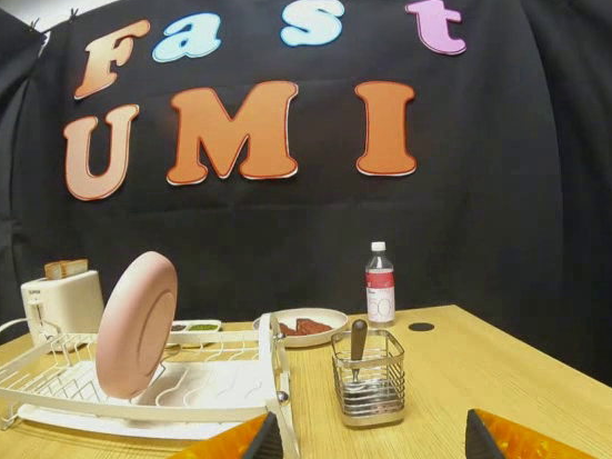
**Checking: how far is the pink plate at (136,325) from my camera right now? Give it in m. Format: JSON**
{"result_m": 0.325}

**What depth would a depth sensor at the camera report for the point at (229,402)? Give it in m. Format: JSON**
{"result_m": 0.387}

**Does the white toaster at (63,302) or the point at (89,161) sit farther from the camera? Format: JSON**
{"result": "point at (89,161)"}

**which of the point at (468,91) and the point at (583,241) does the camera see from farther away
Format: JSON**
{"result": "point at (468,91)"}

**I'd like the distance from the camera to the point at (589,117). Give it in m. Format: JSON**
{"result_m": 0.708}

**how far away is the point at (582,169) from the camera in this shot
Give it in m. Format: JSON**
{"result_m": 0.757}

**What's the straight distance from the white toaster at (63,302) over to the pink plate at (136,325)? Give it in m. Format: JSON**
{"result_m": 0.439}

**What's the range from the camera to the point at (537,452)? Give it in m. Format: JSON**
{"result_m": 0.078}

